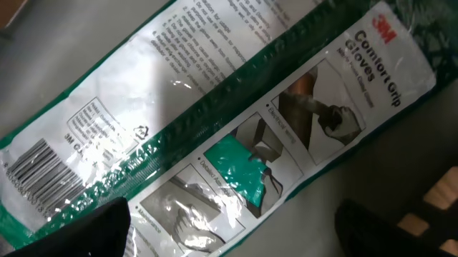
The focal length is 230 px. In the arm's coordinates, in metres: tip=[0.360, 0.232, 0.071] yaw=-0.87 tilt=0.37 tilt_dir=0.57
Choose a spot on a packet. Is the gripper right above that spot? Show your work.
Packet: at (169, 142)
Where the gripper would land: (225, 181)
Error right in the image ≈ -0.032 m
Error up in the image ≈ 0.022 m
Image right, in the arm's axes = (cos(yaw), sin(yaw)) = (cos(-0.87), sin(-0.87)) = (0.645, -0.764)
Image up, in the arm's axes = (-sin(yaw), cos(yaw)) = (0.764, 0.645)
Move = error right × image right + error up × image up = -0.032 × (0.645, -0.764) + 0.022 × (0.764, 0.645) = (-0.004, 0.039) m
New position = tip + move = (0.360, 0.232) + (-0.004, 0.039) = (0.356, 0.271) m
Length of the move = √((-0.004)² + 0.039²) = 0.039 m
Lined up (within 0.02 m)? 0.039 ≥ 0.02, so no
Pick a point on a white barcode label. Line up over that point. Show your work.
White barcode label: at (45, 180)
Where the gripper would land: (225, 181)
Error right in the image ≈ -0.104 m
Error up in the image ≈ 0.000 m
Image right, in the arm's axes = (cos(yaw), sin(yaw)) = (cos(-0.87), sin(-0.87)) = (0.645, -0.764)
Image up, in the arm's axes = (-sin(yaw), cos(yaw)) = (0.764, 0.645)
Move = error right × image right + error up × image up = -0.104 × (0.645, -0.764) + 0.000 × (0.764, 0.645) = (-0.067, 0.079) m
New position = tip + move = (0.360, 0.232) + (-0.067, 0.079) = (0.293, 0.311) m
Length of the move = √((-0.067)² + 0.079²) = 0.104 m
Lined up before moving (within 0.02 m)? 0.104 ≥ 0.02, so no
